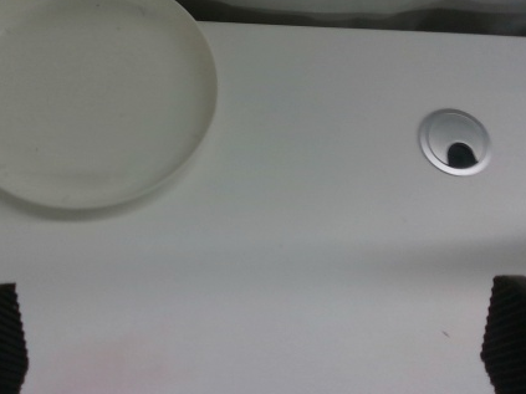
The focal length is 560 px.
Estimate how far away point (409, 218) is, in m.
0.40
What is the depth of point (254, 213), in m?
0.39
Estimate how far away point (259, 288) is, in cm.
36.9
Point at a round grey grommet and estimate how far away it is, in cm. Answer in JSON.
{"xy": [454, 137], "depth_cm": 42.8}
